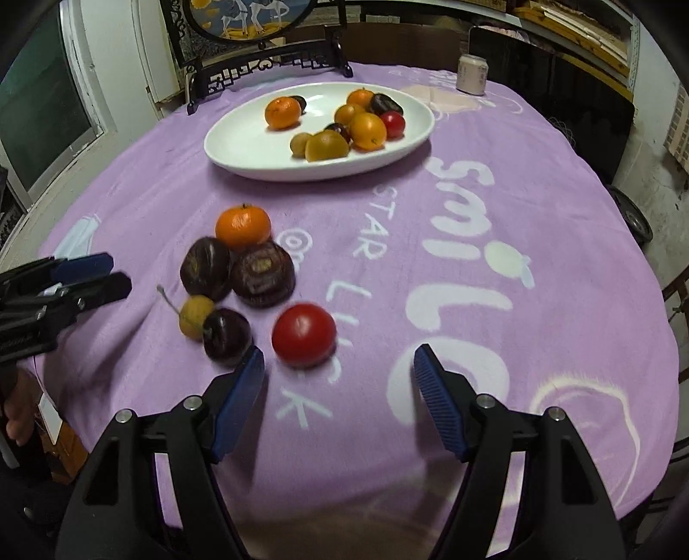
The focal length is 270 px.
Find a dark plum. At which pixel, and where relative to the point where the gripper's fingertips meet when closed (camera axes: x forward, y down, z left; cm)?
(226, 336), offset (-0.9, -0.9, 5.8)

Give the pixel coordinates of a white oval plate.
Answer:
[241, 161]

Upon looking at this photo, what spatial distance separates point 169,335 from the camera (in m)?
0.142

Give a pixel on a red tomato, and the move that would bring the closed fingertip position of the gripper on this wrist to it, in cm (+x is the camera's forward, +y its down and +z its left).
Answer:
(304,335), offset (-1.0, -1.2, 1.8)

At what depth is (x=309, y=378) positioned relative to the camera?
5.02 inches

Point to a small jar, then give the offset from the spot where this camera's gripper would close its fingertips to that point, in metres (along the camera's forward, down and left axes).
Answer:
(473, 73), offset (0.228, -0.452, -0.263)

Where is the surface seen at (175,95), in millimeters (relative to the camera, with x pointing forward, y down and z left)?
(1013, -1071, 954)

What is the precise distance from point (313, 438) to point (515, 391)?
107 millimetres

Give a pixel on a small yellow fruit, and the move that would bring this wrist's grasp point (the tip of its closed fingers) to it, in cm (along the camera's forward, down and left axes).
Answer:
(196, 315), offset (0.1, -1.7, 8.1)

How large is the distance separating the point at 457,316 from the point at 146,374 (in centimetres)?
19.3

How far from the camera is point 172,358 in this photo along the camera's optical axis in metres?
0.133

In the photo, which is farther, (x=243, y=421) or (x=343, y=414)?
(x=343, y=414)

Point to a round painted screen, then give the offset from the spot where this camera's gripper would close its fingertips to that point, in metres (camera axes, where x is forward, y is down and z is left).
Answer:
(262, 60), offset (0.312, -0.557, 0.186)

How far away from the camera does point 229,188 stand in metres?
0.229

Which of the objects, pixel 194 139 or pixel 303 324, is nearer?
pixel 303 324

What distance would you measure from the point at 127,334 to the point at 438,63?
4.425 ft

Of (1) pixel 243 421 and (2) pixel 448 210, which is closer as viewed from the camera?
(1) pixel 243 421

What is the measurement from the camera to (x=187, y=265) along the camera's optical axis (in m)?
0.148

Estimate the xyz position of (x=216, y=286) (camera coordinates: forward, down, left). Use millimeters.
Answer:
(147, 3, 75)

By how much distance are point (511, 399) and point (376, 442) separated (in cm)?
7.4

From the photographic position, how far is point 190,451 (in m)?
0.052

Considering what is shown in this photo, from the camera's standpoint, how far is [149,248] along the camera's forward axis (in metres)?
0.191

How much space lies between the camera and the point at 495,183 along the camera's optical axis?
0.684 ft
